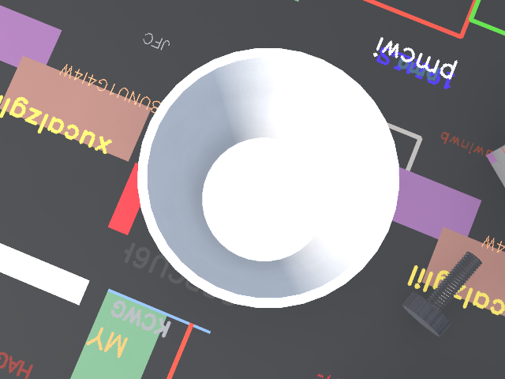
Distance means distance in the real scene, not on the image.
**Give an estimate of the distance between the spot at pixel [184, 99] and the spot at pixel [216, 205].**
79 mm.

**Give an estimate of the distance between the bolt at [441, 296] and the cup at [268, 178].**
85 mm.

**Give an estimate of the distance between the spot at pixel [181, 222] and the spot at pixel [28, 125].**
97 mm.

